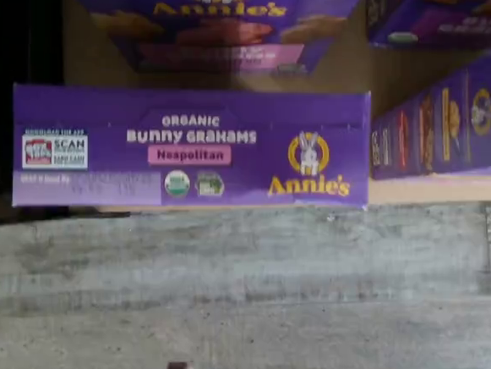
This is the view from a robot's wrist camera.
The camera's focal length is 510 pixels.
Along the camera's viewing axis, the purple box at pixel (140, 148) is 194 millimeters out.
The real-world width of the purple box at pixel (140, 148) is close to 44 millimeters.
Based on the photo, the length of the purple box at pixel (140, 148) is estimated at 135 millimeters.
